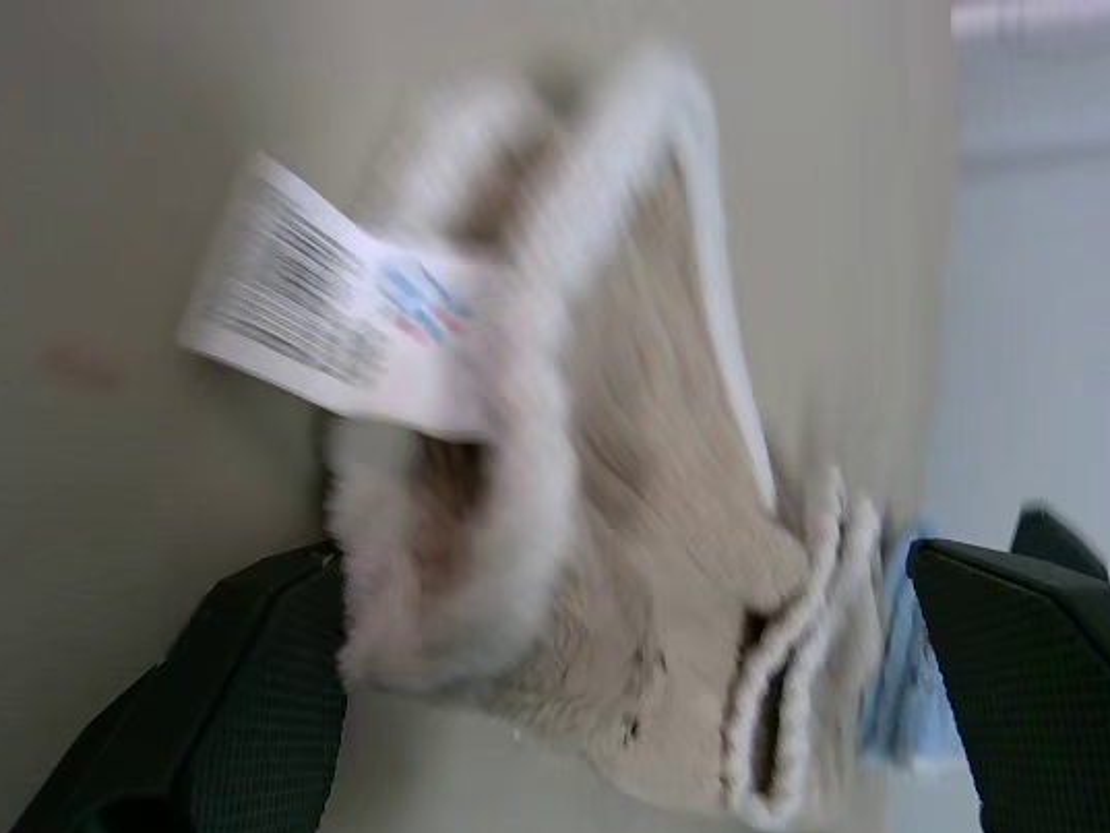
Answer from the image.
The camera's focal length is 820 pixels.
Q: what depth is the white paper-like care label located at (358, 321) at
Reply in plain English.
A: Seen from the camera, the white paper-like care label located at (358, 321) lies at a depth of 8.8 cm.
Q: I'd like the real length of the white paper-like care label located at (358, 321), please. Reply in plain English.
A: The longest visible dimension of the white paper-like care label located at (358, 321) is 3.0 cm.
